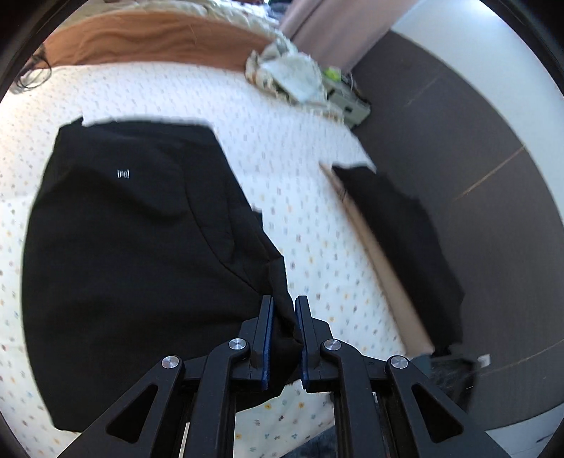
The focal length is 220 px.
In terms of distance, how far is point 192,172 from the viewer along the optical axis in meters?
0.199

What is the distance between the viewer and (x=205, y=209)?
18.5 cm

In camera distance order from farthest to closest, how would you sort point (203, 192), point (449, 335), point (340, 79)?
point (340, 79), point (449, 335), point (203, 192)

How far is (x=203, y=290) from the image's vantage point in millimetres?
150

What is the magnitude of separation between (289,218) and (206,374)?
0.915ft

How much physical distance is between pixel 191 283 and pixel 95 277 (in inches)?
3.09

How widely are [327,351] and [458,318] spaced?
36.9 cm

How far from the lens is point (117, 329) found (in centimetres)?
11.2

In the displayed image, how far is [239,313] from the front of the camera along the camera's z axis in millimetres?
151

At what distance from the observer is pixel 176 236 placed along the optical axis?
161 mm

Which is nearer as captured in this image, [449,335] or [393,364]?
[393,364]

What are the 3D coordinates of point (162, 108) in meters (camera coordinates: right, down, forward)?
(-0.233, -0.242, 0.335)

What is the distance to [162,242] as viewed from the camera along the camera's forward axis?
15.3 cm

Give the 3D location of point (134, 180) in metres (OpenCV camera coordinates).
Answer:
(-0.129, -0.045, 0.159)

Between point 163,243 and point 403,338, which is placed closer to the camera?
point 163,243

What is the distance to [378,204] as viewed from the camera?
34.6 centimetres

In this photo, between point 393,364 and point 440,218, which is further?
point 440,218

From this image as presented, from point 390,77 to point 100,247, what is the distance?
1.913 m

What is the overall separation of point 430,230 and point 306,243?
0.347 meters

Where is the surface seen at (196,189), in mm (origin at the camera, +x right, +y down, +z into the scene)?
(-79, -37, 192)

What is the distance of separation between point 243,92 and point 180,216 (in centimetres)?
48.2

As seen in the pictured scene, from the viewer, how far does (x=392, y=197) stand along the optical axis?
363mm

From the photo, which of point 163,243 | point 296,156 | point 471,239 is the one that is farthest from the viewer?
point 471,239
